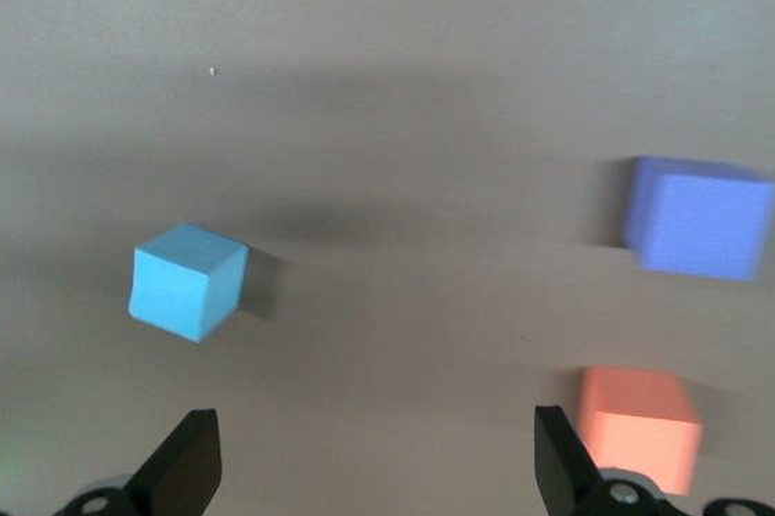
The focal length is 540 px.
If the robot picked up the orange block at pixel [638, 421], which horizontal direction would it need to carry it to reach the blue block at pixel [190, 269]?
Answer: left
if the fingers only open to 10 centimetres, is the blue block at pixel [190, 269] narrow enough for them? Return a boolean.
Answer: true
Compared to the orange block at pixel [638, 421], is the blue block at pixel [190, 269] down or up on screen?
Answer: up
